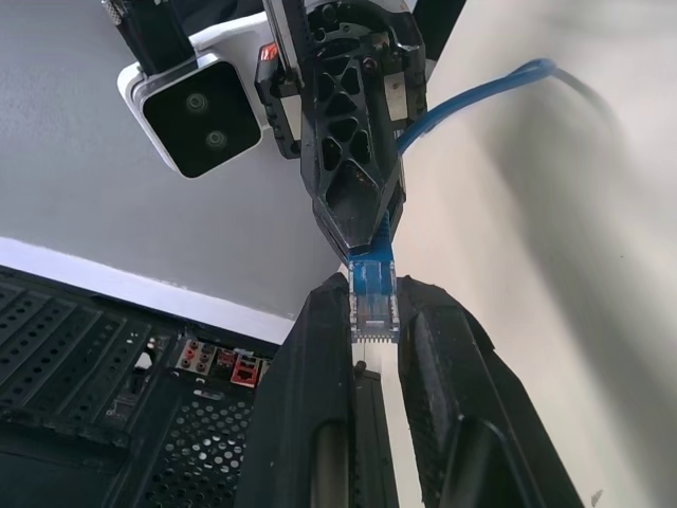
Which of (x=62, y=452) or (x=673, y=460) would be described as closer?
(x=673, y=460)

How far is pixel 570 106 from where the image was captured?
0.715 ft

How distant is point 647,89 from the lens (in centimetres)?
17.3

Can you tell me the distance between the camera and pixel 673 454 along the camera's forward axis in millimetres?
122

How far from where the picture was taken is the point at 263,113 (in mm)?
173

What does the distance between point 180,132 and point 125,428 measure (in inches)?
7.55

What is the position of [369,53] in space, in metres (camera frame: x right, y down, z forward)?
(0.010, -0.064, 0.130)

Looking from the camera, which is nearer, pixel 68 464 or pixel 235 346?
pixel 68 464

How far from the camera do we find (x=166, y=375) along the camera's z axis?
0.978 ft

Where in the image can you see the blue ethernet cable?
(372,307)

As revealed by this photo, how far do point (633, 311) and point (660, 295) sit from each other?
11mm

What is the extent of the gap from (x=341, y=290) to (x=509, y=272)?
17.0 cm

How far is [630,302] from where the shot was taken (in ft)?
0.49

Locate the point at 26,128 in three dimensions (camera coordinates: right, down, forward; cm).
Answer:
(-60.1, -24.6, 79.5)

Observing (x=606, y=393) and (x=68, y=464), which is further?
(x=68, y=464)

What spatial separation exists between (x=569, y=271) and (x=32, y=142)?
96.1cm

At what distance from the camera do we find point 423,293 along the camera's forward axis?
3.45 inches

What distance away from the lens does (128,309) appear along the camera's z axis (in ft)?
1.17
